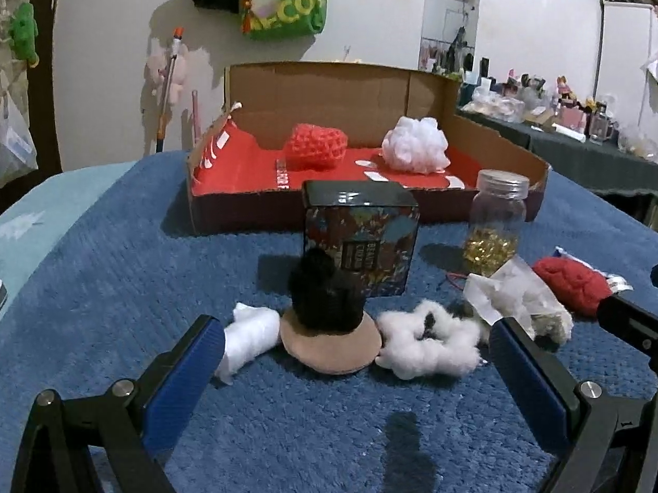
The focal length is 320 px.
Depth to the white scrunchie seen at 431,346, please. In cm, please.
It's roughly 14.9 cm from the lens.
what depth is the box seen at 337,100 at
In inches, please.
It's roughly 18.6 in from the lens.
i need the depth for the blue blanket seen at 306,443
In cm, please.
It's about 11.3 cm away.
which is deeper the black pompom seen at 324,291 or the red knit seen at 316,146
It would be the red knit.
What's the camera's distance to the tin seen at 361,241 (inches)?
Maybe 7.4 in.
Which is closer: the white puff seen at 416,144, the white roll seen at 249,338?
Pretty sure it's the white roll.
